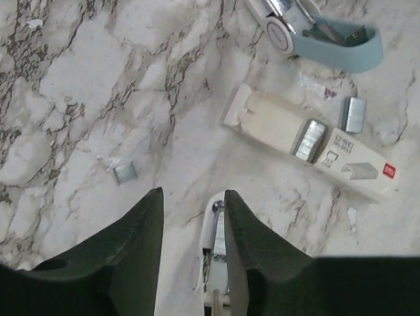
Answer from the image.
Q: Depth of the opened white staple box @ [307, 142] from the viewer (centimeters)? Roughly is fine.
A: 24 cm
Q: Depth of point [360, 193] from the viewer (centimeters)? Roughly is fine.
A: 24 cm
Q: Depth of the stapler @ [298, 12] from the viewer (centimeters)? Roughly is fine.
A: 22 cm
Q: Depth of point [399, 201] from the viewer (centimeters)? Roughly is fine.
A: 26 cm
Q: Depth of point [48, 252] from the viewer (centimeters)? Roughly is fine.
A: 23 cm
